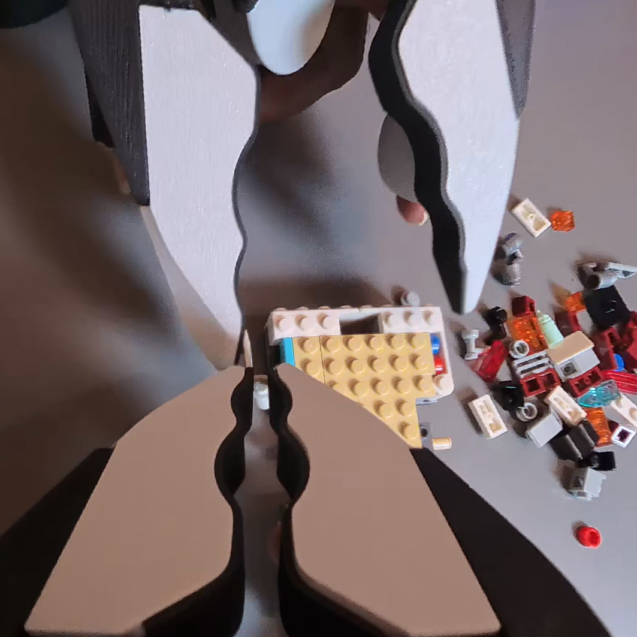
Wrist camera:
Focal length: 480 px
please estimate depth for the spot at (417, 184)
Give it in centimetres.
16 cm
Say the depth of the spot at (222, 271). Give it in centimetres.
13 cm
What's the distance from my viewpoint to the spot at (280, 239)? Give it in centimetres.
20 cm
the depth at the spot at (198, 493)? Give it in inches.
3 in
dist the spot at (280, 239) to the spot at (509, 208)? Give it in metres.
0.11 m
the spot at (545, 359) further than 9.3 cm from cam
yes
